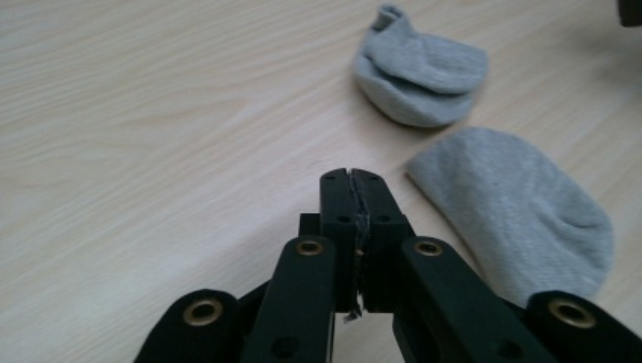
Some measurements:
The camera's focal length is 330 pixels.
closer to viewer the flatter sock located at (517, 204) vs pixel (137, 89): the flatter sock located at (517, 204)
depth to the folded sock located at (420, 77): 18.8 cm
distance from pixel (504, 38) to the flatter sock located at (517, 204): 15.0 cm
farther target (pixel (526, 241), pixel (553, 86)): pixel (553, 86)
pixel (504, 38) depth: 24.3 cm
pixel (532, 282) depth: 14.0 cm
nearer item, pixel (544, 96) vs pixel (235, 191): pixel (235, 191)
